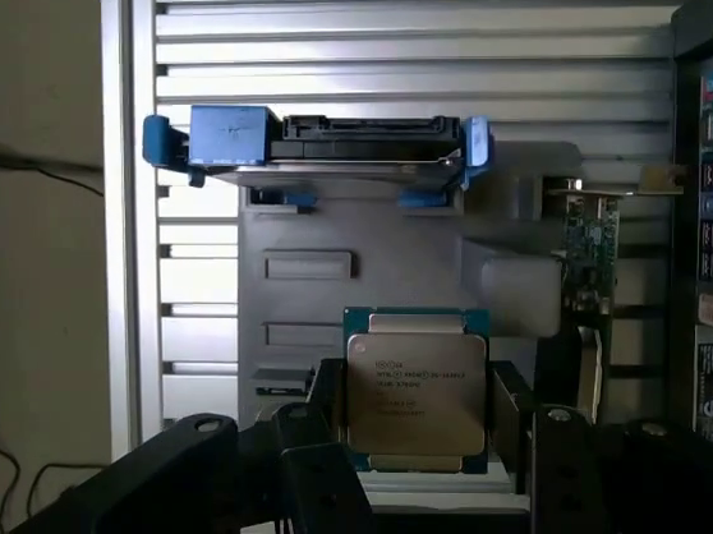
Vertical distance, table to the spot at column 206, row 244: 0 mm
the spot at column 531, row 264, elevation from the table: 144 mm
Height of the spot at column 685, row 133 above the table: 18 mm
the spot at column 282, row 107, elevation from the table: 0 mm
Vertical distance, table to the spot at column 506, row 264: 143 mm
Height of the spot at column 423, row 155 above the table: 155 mm
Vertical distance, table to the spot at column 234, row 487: 236 mm
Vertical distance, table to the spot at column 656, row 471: 238 mm
